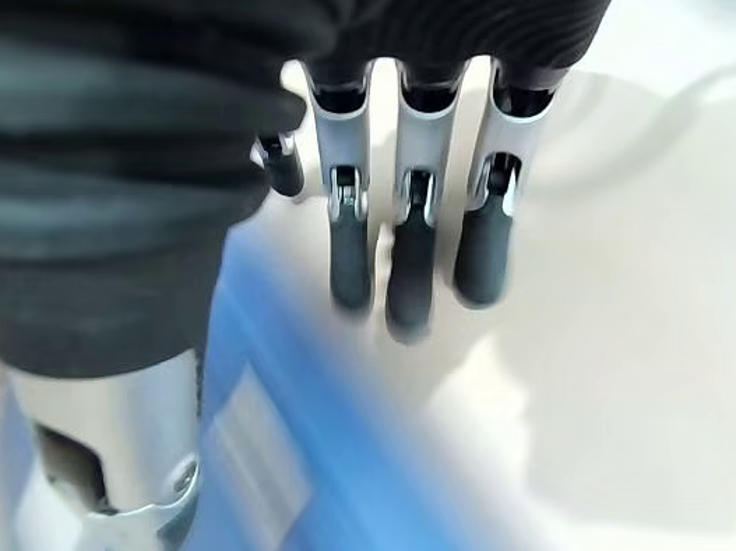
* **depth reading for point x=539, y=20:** 3.2 inches
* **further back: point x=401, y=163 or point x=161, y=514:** point x=401, y=163
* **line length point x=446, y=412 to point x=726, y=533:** 3.6 inches
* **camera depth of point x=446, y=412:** 6.8 inches
